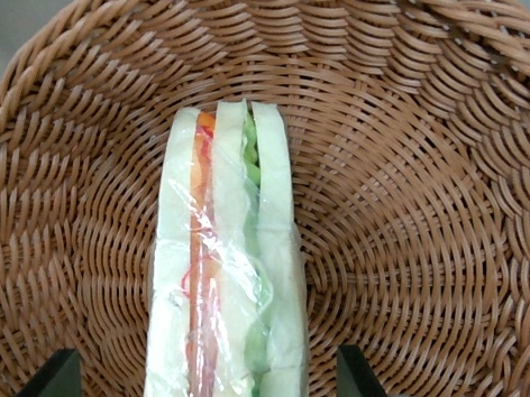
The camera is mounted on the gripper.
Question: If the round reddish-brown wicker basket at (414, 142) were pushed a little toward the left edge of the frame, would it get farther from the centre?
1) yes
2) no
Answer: 2)

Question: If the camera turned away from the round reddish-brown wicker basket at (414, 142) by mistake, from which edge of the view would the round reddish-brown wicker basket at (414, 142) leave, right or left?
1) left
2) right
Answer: 2)

